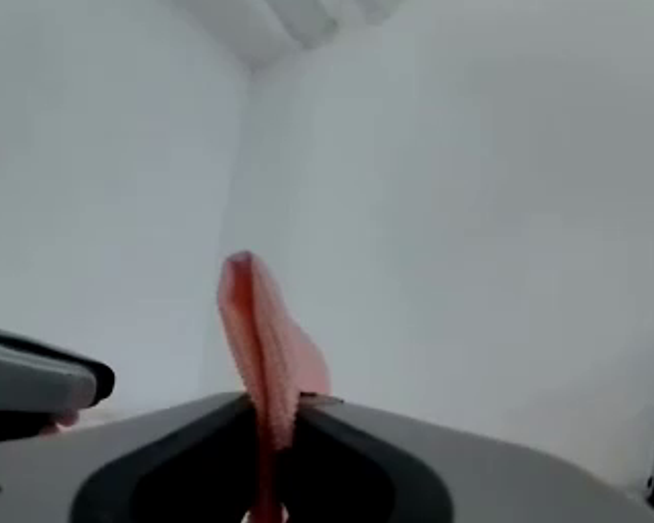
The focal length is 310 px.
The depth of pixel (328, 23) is 85 cm.
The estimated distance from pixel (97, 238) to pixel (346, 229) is 56 cm.
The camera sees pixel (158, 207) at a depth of 68 cm.
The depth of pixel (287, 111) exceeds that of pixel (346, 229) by 18 cm.
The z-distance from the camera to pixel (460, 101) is 67 cm.
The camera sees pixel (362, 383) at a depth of 61 cm.
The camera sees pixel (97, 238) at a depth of 54 cm.
